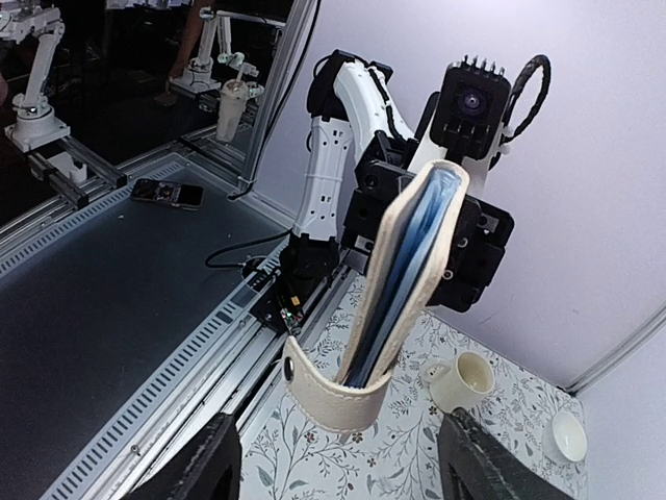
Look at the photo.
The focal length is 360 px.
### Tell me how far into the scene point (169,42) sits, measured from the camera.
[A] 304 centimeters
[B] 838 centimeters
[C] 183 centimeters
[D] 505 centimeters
A

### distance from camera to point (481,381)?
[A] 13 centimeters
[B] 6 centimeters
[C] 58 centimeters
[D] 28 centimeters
C

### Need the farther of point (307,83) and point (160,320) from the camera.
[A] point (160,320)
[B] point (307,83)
B

